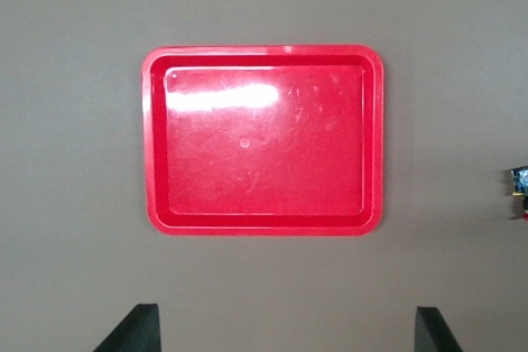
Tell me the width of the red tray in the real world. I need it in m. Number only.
0.336

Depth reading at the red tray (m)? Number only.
0.633

